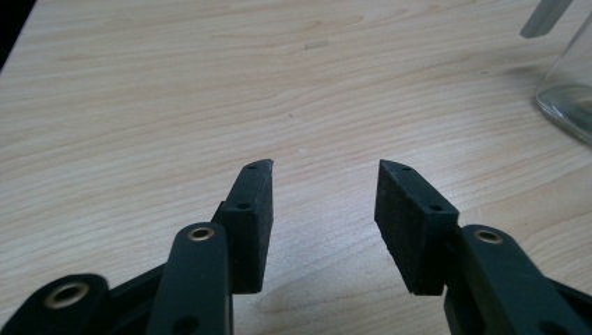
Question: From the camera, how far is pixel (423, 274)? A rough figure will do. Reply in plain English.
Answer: About 0.08 m.

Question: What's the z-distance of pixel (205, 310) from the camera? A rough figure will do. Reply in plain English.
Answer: 0.05 m, roughly.

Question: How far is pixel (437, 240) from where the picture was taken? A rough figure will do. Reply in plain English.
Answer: Approximately 0.08 m.

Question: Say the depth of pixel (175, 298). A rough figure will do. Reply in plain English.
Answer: Roughly 0.05 m from the viewpoint.

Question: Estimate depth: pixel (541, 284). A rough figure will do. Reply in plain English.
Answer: Around 0.06 m.

